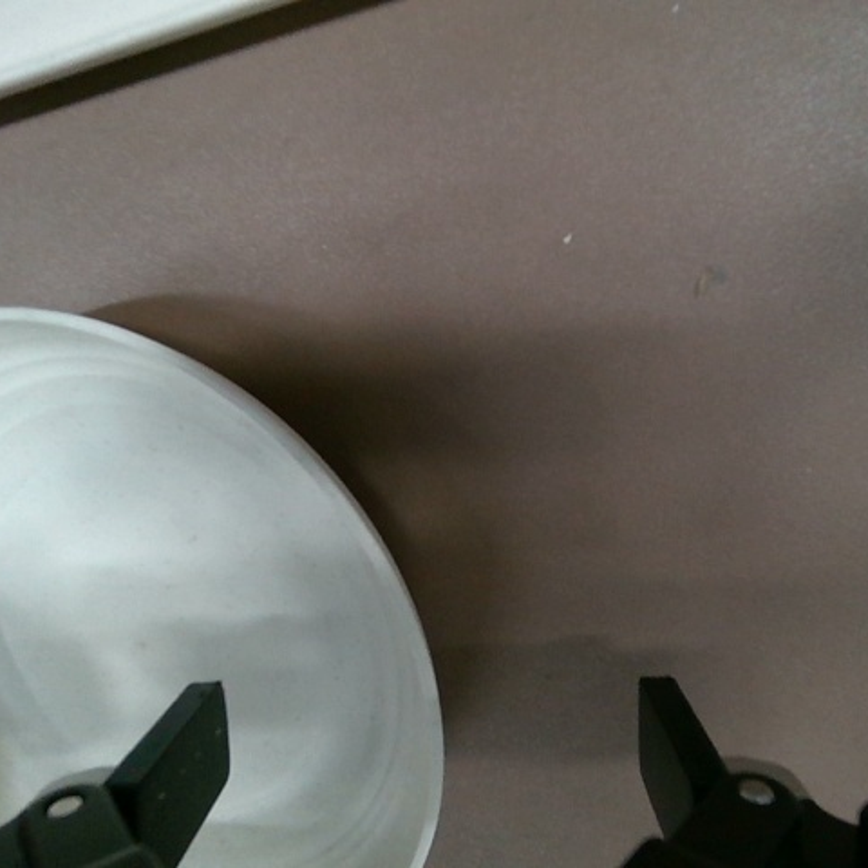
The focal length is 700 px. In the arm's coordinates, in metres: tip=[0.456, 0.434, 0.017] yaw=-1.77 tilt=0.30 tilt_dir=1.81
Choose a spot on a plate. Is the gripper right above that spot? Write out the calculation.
Plate: at (116, 523)
Where the gripper would land: (434, 691)
Error right in the image: about -0.097 m
Error up in the image: about 0.028 m
Image right, in the arm's axes = (cos(yaw), sin(yaw)) = (cos(-1.77), sin(-1.77)) = (-0.198, -0.980)
Image up, in the arm's axes = (-sin(yaw), cos(yaw)) = (0.980, -0.198)
Move = error right * image right + error up * image up = -0.097 * (-0.198, -0.980) + 0.028 * (0.980, -0.198) = (0.047, 0.090) m
Goal = tip + move = (0.456, 0.434) + (0.047, 0.090) = (0.503, 0.524) m
Distance to move = sqrt(0.047^2 + 0.090^2) = 0.102 m
Lined up (within 0.02 m)? 0.102 >= 0.02, so no
